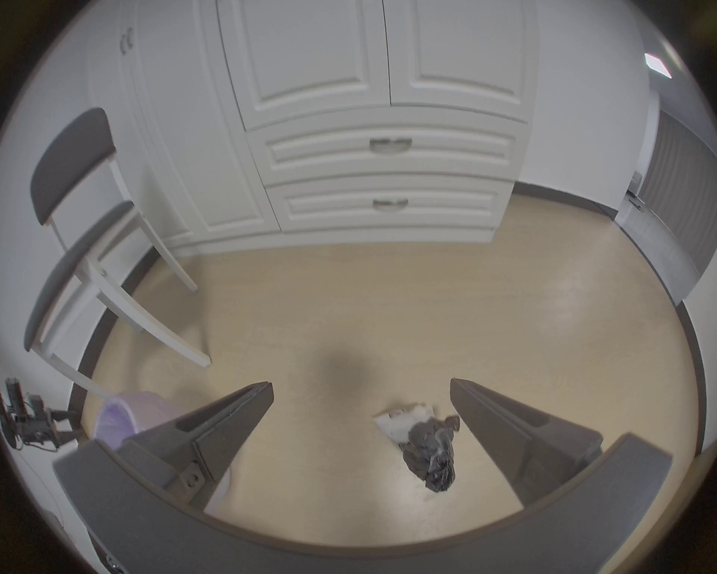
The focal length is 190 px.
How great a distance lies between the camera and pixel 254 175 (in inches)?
20.15

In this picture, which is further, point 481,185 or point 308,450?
point 481,185

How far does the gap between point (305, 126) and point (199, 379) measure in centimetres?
74.1

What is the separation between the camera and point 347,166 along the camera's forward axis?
48.8 cm

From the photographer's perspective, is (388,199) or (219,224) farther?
(219,224)

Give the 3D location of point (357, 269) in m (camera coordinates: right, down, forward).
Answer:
(-0.001, -0.060, 0.631)

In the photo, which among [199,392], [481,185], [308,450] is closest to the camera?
[308,450]

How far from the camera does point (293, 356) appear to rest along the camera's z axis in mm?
453

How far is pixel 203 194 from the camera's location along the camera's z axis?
0.553 metres

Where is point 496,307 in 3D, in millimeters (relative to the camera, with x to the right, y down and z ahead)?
(396, 58, 482)

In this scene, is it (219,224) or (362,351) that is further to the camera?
(219,224)

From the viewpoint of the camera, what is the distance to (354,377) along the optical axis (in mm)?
411

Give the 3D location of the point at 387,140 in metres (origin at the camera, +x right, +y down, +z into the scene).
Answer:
(0.075, -0.378, 0.424)

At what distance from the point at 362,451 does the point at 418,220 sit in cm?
65.5

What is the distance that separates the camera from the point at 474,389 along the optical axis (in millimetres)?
72

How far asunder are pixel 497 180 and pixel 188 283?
1.135 meters

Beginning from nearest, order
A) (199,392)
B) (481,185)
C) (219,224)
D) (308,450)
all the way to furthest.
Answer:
(308,450), (199,392), (481,185), (219,224)

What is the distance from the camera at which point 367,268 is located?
0.630 meters

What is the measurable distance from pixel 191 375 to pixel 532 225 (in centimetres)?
149.8

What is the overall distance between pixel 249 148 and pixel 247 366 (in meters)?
0.612

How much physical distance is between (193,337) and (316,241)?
22.07 inches

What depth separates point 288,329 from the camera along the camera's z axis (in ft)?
1.664

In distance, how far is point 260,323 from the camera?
0.527m
